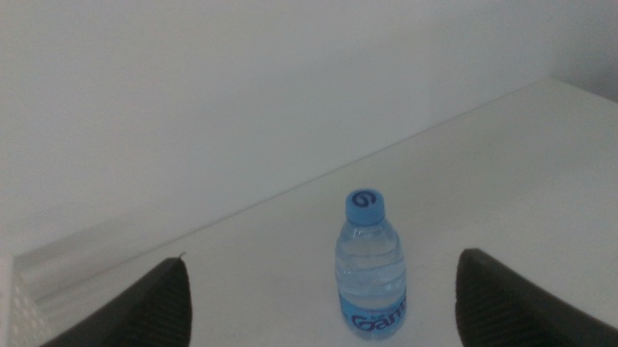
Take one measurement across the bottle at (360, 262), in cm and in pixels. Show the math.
True size ≈ 6.1 cm
Edge pixels: (335, 262), (404, 262)
Size in the image = 404 - 335 = 69 px
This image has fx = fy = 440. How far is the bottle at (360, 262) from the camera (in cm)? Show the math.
Depth = focal length * true size / size in the image = 440 * 6.1 / 69 = 38.9 cm
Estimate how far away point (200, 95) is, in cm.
49.0
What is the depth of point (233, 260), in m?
0.54
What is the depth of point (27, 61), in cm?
39.7
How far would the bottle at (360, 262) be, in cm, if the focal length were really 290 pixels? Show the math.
Depth = focal length * true size / size in the image = 290 * 6.1 / 69 = 25.6 cm
